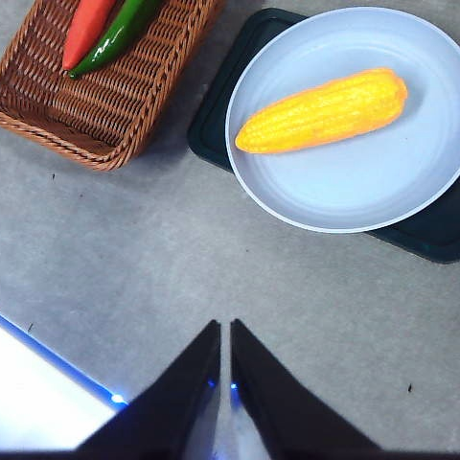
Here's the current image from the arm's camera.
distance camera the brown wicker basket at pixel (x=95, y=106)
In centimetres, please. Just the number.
45
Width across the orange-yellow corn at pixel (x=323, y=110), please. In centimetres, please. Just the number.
4
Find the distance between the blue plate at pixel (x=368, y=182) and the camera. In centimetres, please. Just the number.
35
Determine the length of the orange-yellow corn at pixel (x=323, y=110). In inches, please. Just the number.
5
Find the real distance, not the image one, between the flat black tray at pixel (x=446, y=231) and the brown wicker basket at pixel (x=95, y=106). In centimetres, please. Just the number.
35
